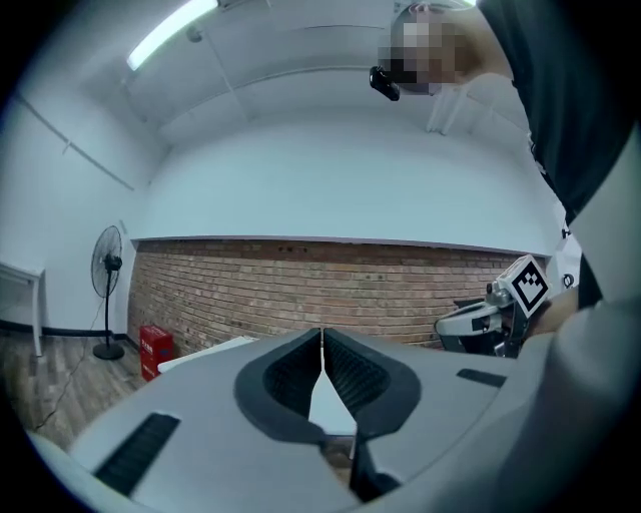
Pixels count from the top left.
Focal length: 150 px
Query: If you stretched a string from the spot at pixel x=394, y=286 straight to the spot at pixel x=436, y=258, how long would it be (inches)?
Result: 15.8 inches.
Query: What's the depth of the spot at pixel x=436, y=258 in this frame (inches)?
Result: 37.4 inches.
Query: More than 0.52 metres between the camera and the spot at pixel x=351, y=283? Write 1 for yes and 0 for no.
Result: 1
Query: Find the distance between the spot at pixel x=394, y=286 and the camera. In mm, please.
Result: 945 millimetres.
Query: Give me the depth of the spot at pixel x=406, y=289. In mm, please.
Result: 929 millimetres.
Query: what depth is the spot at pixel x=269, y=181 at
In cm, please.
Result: 107.4 centimetres.
